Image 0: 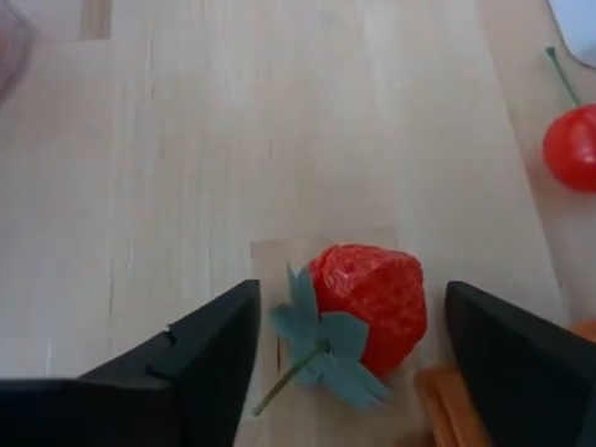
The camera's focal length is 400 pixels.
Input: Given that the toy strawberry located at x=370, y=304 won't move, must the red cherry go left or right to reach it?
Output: left
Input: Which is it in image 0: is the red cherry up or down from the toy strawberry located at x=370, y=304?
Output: up
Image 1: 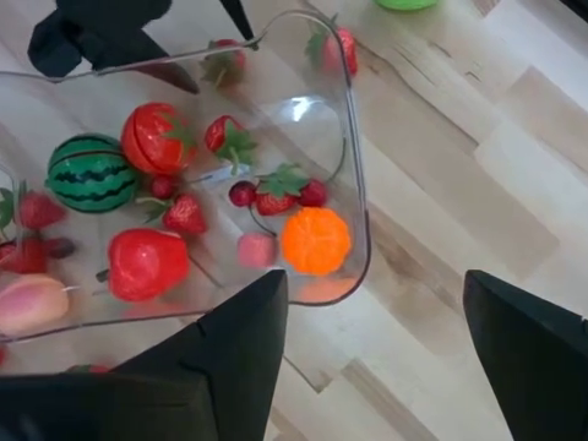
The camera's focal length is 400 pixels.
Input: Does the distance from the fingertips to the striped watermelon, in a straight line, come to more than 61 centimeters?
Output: no
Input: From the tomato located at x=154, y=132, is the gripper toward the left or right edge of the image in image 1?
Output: right
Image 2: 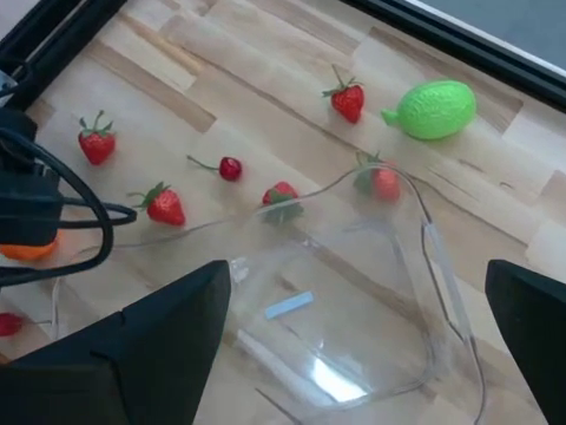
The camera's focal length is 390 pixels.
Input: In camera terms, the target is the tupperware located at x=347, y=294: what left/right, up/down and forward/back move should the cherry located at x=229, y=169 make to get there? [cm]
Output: 11.0 right, 11.2 down, 2.6 back
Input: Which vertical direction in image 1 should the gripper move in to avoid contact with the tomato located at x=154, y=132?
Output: down
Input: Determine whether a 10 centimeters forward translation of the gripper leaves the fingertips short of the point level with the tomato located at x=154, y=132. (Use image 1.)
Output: yes
